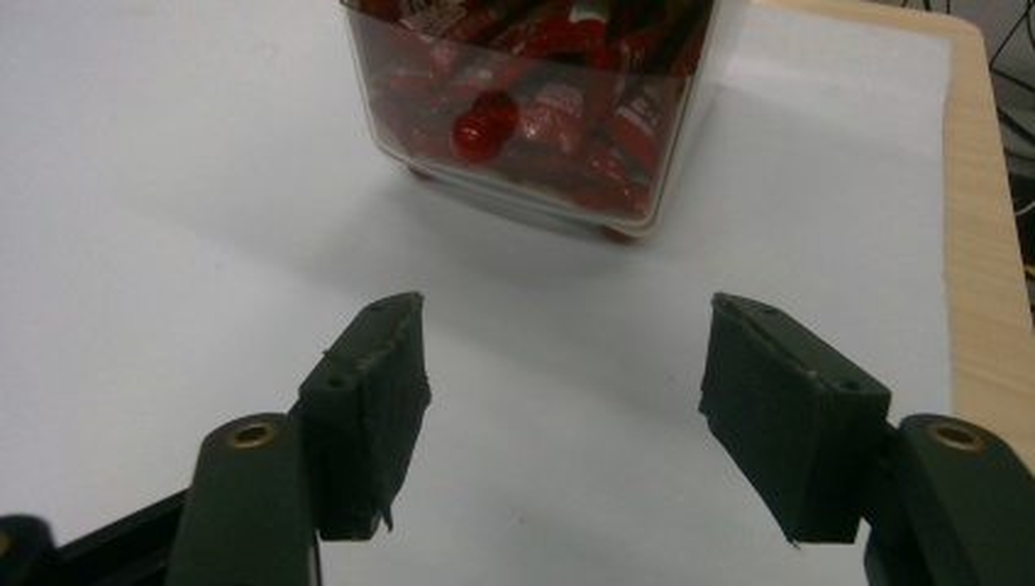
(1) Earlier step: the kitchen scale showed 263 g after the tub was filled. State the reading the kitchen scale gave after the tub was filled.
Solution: 263 g
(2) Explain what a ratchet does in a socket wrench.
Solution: It lets the wrench turn a fastener in one direction while the handle swings back freely in the other.
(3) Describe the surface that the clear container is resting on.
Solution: It rests on a white sheet covering a light wooden tabletop.
(4) Quick one: is the object @ x=482, y=128 under 0.03 metres wide? Reply YES or NO.
Solution: YES.
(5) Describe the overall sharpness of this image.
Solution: Slightly soft and grainy
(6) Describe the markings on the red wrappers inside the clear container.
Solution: Pale printed lettering
